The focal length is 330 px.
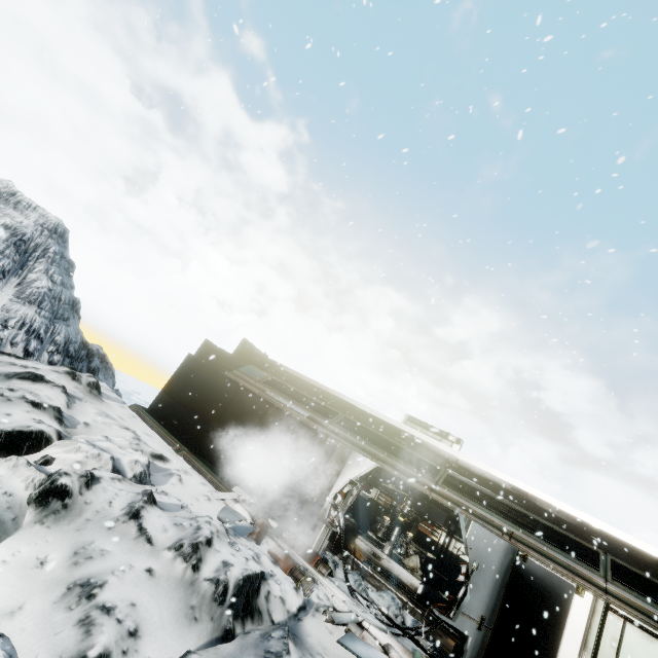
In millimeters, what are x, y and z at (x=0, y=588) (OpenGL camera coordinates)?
(-4158, -3286, -4164)

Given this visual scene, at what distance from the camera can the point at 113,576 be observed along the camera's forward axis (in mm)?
4699

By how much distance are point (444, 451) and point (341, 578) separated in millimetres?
5109

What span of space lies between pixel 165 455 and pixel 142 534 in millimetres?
4492

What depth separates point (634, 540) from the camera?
858 centimetres

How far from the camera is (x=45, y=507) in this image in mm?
5352

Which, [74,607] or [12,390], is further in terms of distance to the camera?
[12,390]

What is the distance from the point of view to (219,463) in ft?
35.4

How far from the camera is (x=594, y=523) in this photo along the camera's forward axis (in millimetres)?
9023

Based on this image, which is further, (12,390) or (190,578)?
(12,390)

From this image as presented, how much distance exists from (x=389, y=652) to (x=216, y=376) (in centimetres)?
962

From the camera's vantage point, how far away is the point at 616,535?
8.76 m

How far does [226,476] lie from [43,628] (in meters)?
6.66

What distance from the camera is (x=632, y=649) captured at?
5770mm

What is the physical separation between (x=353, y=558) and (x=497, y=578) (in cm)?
661

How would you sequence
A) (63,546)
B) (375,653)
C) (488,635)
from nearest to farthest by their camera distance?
1. (63,546)
2. (375,653)
3. (488,635)

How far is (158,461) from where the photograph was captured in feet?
30.1

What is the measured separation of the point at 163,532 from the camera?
5.77 metres

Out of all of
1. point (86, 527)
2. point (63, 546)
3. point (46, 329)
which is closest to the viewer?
point (63, 546)

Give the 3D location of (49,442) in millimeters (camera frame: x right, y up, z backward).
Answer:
(-5777, -2351, -6809)

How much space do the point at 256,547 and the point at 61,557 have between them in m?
3.77

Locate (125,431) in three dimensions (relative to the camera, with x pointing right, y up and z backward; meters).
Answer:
(-5.88, -2.96, -9.52)

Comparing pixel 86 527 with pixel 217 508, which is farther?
pixel 217 508
